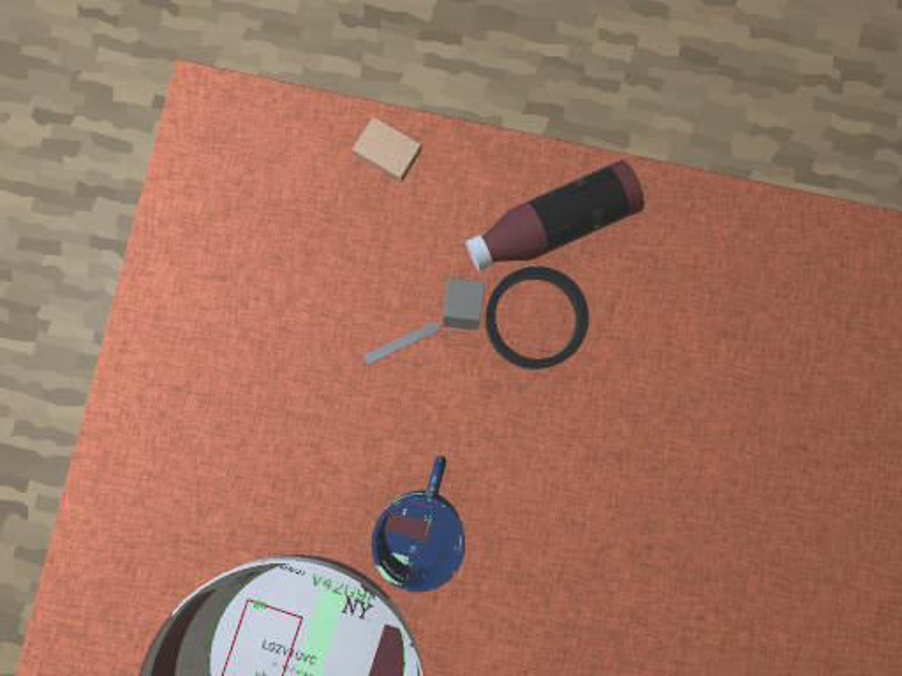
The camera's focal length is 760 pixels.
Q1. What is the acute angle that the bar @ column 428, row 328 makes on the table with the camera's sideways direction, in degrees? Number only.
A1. 26

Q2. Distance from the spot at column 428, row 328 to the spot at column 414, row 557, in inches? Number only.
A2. 8

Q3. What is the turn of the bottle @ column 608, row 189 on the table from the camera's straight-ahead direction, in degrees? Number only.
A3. 61

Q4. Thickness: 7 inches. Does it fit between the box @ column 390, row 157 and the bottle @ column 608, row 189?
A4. no

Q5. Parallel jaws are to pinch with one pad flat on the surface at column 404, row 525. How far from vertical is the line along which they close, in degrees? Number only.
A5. 0

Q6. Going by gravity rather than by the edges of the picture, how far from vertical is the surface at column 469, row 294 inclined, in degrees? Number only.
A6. 90

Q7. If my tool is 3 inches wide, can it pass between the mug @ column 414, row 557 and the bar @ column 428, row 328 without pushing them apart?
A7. yes

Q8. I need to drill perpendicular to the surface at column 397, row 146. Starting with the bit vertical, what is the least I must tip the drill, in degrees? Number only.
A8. 0

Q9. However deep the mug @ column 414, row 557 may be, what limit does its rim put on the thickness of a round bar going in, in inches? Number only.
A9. 3

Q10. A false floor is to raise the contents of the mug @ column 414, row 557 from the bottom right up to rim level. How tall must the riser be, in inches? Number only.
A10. 3

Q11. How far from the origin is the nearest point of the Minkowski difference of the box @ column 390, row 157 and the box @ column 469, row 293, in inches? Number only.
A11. 4

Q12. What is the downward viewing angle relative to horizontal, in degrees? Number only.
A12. 84

